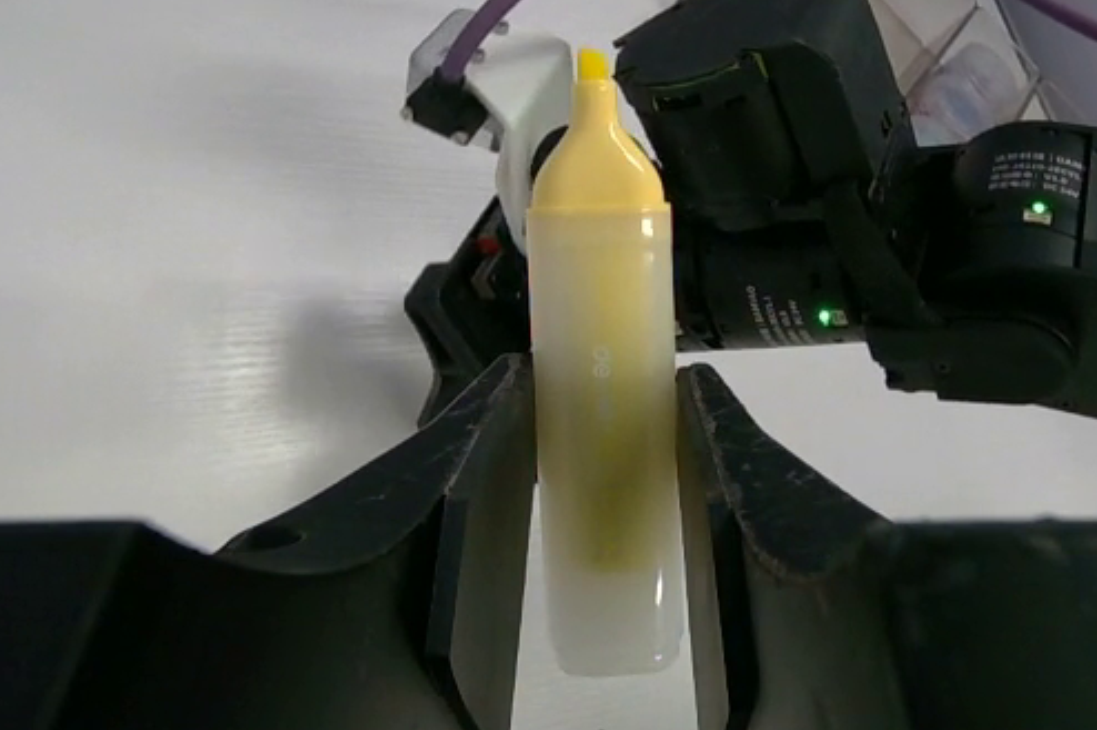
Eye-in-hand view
1. width of the yellow marker @ x=598, y=220?
The yellow marker @ x=598, y=220: about 0.022 m.
2. If I'm looking through this camera, how far away is the yellow cap @ x=598, y=169?
It's 0.131 m away.
3. In the real world, how long is the yellow marker @ x=598, y=220?
It comes to about 0.103 m.
